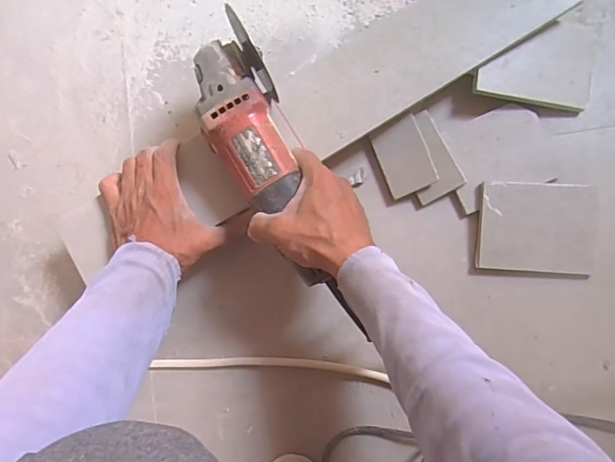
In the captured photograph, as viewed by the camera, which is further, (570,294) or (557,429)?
(570,294)

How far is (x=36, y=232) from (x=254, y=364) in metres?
0.32

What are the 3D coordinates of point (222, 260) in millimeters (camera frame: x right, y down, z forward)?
(-100, 34, 531)

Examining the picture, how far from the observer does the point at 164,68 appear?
0.56 meters

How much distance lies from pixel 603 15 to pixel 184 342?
1.930 ft

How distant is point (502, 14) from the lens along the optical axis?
46.9 centimetres

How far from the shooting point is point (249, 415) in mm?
507

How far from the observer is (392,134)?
499 mm

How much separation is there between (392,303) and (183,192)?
0.845 ft

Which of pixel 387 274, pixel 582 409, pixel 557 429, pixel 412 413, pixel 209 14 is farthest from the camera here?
pixel 209 14

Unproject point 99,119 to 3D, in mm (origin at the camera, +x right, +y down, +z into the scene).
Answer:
(-259, -140, 567)

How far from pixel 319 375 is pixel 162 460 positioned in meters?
0.33

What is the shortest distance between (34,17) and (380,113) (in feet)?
1.57

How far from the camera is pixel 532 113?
1.601ft

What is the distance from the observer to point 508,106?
488 mm

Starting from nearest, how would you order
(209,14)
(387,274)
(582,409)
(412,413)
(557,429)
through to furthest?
1. (557,429)
2. (412,413)
3. (387,274)
4. (582,409)
5. (209,14)

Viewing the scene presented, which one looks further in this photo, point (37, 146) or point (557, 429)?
point (37, 146)

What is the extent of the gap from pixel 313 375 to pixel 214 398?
0.12 m

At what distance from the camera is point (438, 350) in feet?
0.99

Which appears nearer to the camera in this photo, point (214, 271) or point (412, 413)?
point (412, 413)

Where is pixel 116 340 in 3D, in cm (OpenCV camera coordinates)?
(-15.2, 8.7, 36.1)

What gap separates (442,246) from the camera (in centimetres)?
50.1

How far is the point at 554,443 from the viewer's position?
25.4cm
